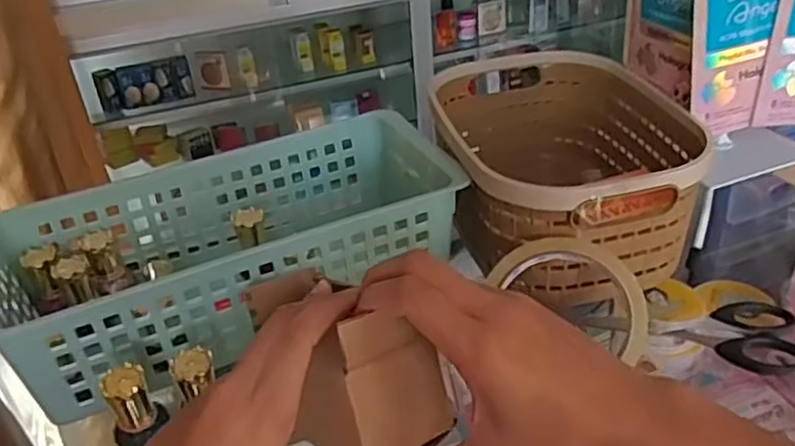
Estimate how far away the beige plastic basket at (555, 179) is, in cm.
50.5
